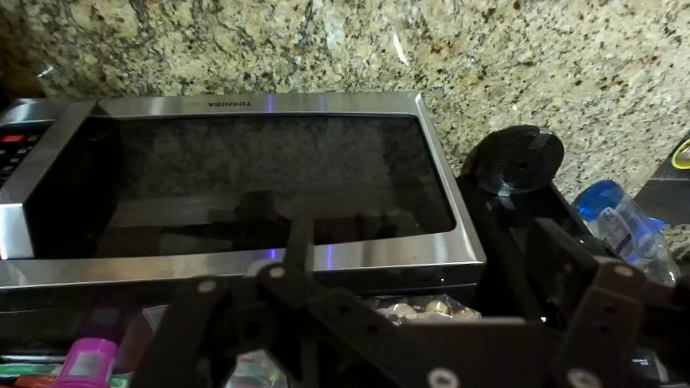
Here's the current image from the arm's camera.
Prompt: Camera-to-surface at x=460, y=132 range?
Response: That's 23.0 in.

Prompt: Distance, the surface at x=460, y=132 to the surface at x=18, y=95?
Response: roughly 22.8 in

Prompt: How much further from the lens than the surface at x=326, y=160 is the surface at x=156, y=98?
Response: The surface at x=156, y=98 sits 2.6 in further back.

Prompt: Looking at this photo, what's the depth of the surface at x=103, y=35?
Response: 17.5 in or so.

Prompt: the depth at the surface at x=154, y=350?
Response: Around 3.3 in.

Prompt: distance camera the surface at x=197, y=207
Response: Roughly 13.8 in.

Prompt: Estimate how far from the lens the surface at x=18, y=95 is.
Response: Somewhere near 19.1 in.

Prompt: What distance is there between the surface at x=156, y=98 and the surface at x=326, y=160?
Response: ~9.0 in

